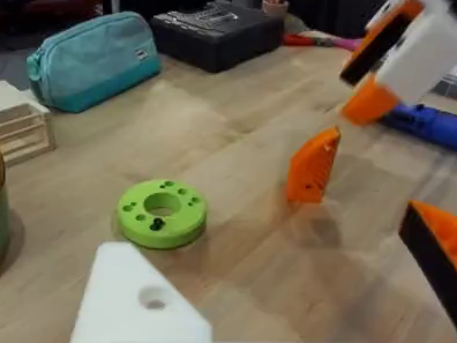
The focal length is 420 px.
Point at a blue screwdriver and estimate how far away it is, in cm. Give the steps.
Location: (450, 128)
Endpoints: (440, 146), (449, 112)
Size in the image = sqrt((449 - 440)**2 + (146 - 112)**2) = 35 px
True size ~ 4.8 cm
Depth = focal length * true size / size in the image = 420 * 4.8 / 35 = 57.6 cm
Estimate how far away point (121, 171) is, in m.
0.49
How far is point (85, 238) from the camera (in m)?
0.40
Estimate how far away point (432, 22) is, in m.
0.28
